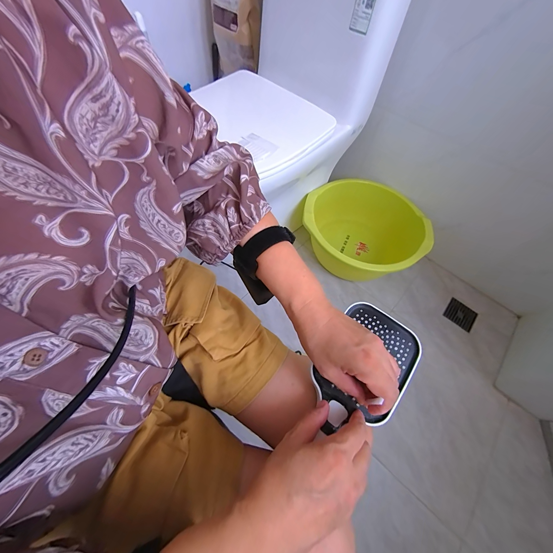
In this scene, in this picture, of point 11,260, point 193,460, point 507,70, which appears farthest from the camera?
point 507,70

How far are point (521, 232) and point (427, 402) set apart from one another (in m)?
0.68

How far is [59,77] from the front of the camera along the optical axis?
154 mm

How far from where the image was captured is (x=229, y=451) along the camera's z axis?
0.26 m

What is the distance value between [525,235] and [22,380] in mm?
1258

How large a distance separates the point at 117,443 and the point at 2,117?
25.7 cm

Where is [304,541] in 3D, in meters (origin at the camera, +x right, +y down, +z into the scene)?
(0.019, 0.185, 0.171)

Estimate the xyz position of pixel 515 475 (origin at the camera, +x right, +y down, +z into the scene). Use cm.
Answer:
(62.3, 52.0, 63.8)

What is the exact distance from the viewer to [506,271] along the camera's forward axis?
2.977ft

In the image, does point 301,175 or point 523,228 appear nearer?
point 301,175

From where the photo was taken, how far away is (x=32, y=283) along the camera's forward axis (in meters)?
0.17

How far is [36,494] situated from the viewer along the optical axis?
171 mm

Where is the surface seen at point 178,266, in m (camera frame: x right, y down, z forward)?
(-0.150, -0.016, 0.375)

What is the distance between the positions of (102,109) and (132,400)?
8.83 inches

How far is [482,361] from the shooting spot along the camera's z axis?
2.584 feet

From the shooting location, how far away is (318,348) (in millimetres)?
234

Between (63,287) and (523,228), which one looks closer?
(63,287)

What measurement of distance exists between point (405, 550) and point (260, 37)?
1425mm

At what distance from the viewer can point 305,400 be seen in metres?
0.28

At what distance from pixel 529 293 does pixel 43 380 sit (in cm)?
128.5

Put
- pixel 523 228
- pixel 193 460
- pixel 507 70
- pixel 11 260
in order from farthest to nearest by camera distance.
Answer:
pixel 523 228
pixel 507 70
pixel 193 460
pixel 11 260

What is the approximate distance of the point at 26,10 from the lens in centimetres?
13.2

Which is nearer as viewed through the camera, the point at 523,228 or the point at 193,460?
the point at 193,460
